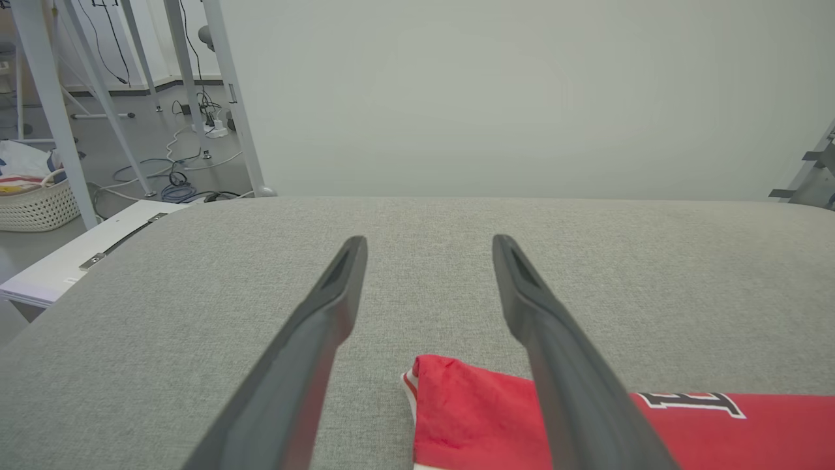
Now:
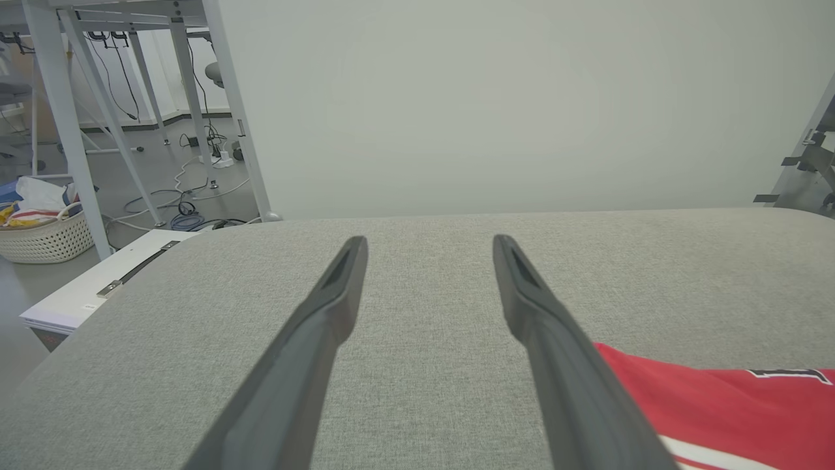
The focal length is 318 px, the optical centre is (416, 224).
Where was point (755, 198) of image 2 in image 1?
[771, 193]
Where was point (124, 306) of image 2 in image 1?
[97, 287]
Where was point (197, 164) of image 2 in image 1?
[189, 133]
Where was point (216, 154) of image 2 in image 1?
[210, 123]
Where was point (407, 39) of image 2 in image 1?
[417, 0]
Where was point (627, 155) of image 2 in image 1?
[645, 141]
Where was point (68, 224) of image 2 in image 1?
[53, 191]
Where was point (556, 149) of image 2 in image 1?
[571, 131]
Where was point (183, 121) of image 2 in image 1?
[176, 87]
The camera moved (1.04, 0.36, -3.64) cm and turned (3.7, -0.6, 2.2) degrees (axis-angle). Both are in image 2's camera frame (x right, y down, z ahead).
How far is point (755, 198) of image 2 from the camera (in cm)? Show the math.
In image 1: (771, 193)
Lens distortion: too large to triangulate
Estimated depth ~ 72.1 cm
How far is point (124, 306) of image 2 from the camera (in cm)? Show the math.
In image 1: (97, 287)
Lens distortion: too large to triangulate
Estimated depth ~ 33.3 cm
